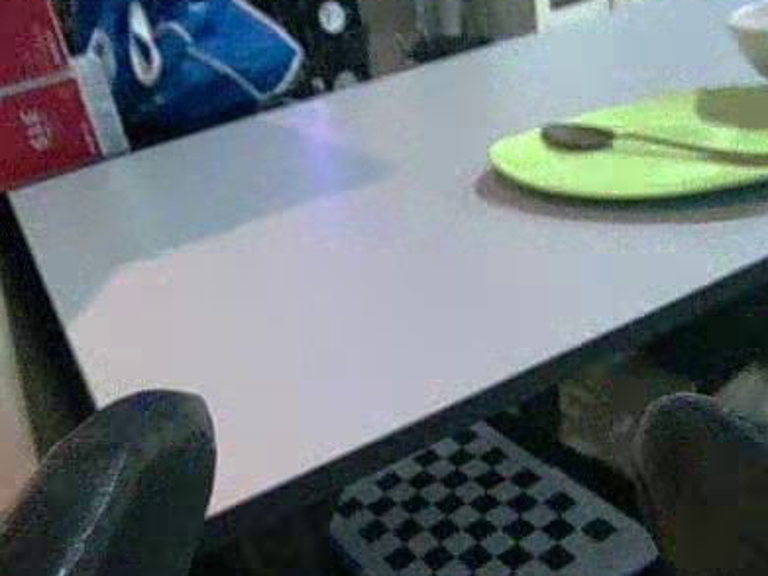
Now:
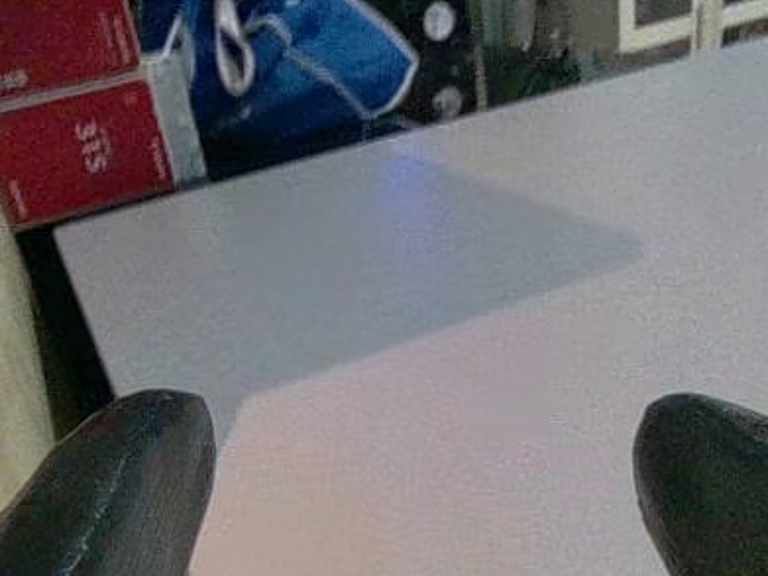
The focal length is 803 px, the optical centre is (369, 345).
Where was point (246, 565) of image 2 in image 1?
[88, 338]
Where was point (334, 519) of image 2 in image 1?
[141, 316]
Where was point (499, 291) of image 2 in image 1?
[287, 204]
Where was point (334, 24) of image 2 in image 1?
[230, 25]
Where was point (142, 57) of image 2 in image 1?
[70, 60]
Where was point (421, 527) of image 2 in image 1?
[183, 314]
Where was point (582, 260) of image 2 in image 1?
[347, 182]
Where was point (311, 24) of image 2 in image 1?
[211, 26]
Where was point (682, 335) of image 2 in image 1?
[375, 217]
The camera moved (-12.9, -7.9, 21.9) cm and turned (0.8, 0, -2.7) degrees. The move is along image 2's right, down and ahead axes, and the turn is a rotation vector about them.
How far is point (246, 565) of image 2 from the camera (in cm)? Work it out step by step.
In image 1: (88, 338)
Lens distortion: small
With the camera's turn undone = (88, 338) rotated by (-0.8, 0, 2.7) degrees = (88, 336)
Parallax in y = 336 - 565 = -229 px
Pixels from centre = 336 - 345 = -9 px
Depth = (focal length * move down - pixels from centre * move ahead) / parallax = (803 * (-7.9) - (-9) * 21.9) / (-229) = (-6343.7 - (-197.1)) / (-229) = -6146.6 / (-229) = 26.8 cm
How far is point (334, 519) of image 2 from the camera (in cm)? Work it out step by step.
In image 1: (141, 316)
Lens distortion: small
With the camera's turn undone = (141, 316) rotated by (-0.8, 0, 2.7) degrees = (142, 317)
Parallax in y = 317 - 519 = -202 px
Pixels from centre = 317 - 345 = -28 px
Depth = (focal length * move down - pixels from centre * move ahead) / parallax = (803 * (-7.9) - (-28) * 21.9) / (-202) = (-6343.7 - (-613.2)) / (-202) = -5730.5 / (-202) = 28.4 cm
